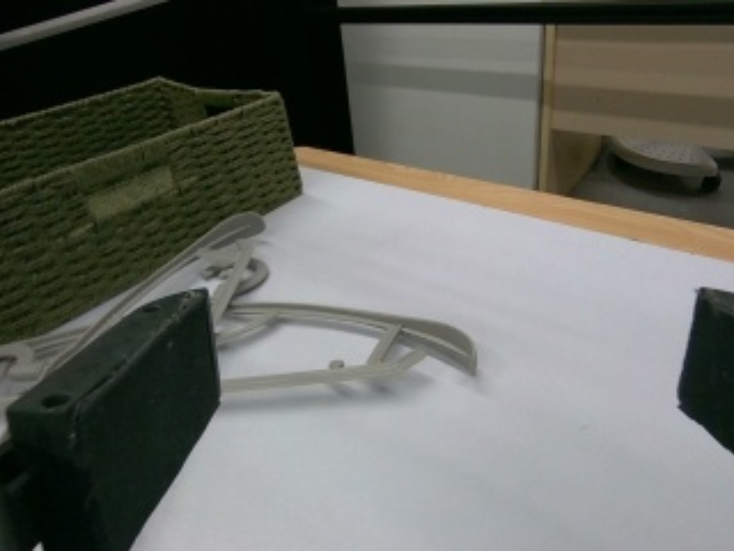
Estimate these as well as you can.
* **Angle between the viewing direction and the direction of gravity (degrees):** 57
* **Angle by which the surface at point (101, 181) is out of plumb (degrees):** 1
